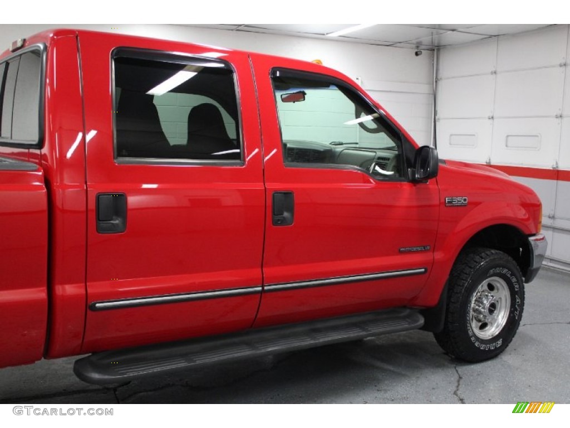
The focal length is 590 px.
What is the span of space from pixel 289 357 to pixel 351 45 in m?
6.18

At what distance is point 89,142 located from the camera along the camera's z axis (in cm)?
275

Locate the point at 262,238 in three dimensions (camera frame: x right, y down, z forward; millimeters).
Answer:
(-123, 132, 3188)

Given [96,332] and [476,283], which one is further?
[476,283]

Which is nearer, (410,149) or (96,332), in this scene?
(96,332)

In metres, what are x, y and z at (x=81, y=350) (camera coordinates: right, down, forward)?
(-1.01, 0.68, 2.91)

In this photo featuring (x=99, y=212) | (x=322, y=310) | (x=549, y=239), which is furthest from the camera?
(x=549, y=239)

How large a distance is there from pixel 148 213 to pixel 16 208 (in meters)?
0.59

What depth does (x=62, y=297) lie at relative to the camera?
106 inches

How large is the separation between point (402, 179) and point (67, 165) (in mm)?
2044

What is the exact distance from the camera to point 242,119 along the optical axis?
10.6 ft

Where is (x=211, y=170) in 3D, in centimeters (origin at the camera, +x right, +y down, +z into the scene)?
(-38, -23, 307)

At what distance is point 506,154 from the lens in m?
8.63

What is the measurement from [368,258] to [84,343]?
5.64 ft

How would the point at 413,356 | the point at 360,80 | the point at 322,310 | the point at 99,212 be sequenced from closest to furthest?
the point at 99,212, the point at 322,310, the point at 413,356, the point at 360,80

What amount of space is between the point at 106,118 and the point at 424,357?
296 cm

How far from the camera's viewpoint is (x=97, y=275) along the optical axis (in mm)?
2768

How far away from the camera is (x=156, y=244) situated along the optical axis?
2.87 m

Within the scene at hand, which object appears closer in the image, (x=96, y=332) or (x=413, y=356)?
(x=96, y=332)

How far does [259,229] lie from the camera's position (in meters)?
3.17

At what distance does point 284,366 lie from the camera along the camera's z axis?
4.22 m

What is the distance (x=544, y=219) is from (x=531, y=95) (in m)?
1.74

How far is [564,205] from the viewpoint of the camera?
300 inches
